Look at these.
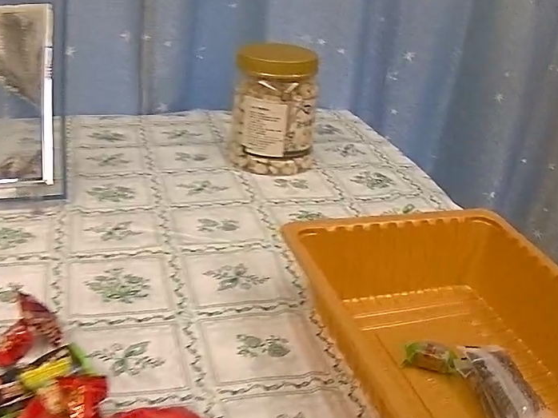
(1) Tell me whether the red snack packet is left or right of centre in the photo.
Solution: Left.
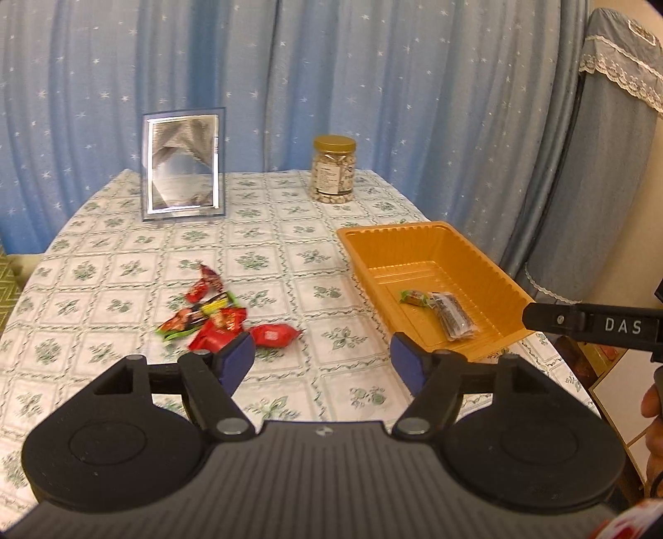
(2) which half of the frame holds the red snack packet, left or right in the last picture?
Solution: Left.
